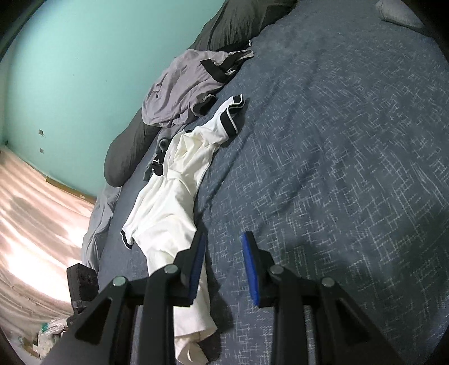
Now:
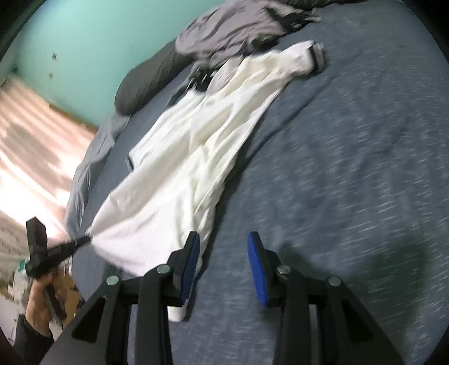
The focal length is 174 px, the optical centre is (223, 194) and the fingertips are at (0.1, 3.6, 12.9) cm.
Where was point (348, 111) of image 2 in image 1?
[255, 174]
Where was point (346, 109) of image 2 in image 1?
[254, 172]
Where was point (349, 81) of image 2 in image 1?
[261, 134]
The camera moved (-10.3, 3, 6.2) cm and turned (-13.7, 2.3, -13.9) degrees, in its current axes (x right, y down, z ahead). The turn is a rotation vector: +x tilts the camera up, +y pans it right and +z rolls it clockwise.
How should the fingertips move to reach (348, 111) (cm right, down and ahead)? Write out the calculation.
Same point in image 1: (255, 174)
Lens distortion: too large to triangulate
Depth by eye ≈ 14.0 cm
Right of the camera ≈ 14.2 cm
Down from the camera ≈ -9.3 cm
From the fingertips = (right, down, depth) − fingertips = (14.2, -9.3, 14.0) − (0.1, 3.6, 12.9) = (14.1, -12.9, 1.1) cm
If I closed now, would that point be between the fingertips? no
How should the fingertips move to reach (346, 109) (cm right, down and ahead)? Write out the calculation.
Same point in image 1: (254, 172)
Lens distortion: too large to triangulate
Depth by eye ≈ 14.3 cm
Right of the camera ≈ 14.3 cm
Down from the camera ≈ -9.8 cm
From the fingertips = (right, down, depth) − fingertips = (14.3, -9.8, 14.3) − (0.1, 3.6, 12.9) = (14.2, -13.4, 1.4) cm
If I closed now, would that point be between the fingertips? no
